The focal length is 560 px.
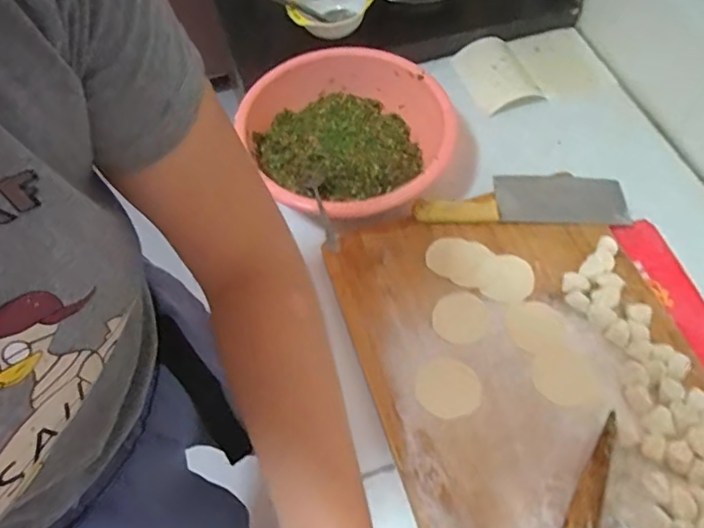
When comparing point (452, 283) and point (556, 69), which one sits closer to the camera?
point (452, 283)

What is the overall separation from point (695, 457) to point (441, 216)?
387mm

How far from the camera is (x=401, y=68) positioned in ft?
2.665

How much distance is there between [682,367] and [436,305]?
0.278 m

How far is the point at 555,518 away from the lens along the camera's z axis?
560mm

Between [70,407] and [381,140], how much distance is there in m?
0.574

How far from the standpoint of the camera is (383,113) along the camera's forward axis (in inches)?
33.40

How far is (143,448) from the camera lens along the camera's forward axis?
458 mm

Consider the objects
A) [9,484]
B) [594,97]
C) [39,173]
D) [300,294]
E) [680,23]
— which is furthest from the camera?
[594,97]

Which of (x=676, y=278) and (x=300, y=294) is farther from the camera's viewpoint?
(x=676, y=278)

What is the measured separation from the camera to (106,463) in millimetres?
423

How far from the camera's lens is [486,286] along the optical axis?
0.687 metres

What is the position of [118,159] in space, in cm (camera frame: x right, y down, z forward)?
(-12.0, -5.4, 28.5)

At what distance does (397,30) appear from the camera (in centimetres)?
87.6

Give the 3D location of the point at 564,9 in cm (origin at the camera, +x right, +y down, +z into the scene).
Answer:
(35.5, -42.5, 93.0)

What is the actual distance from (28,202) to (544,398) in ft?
1.815

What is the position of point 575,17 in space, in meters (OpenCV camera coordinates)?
(0.378, -0.416, 0.938)

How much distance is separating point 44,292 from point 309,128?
57.4cm

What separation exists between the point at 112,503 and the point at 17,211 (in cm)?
29.9

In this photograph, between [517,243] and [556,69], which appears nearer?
[517,243]

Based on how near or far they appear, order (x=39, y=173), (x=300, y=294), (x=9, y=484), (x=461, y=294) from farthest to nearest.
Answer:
1. (x=461, y=294)
2. (x=300, y=294)
3. (x=9, y=484)
4. (x=39, y=173)

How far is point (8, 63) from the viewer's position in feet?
0.689

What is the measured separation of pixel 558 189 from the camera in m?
0.765
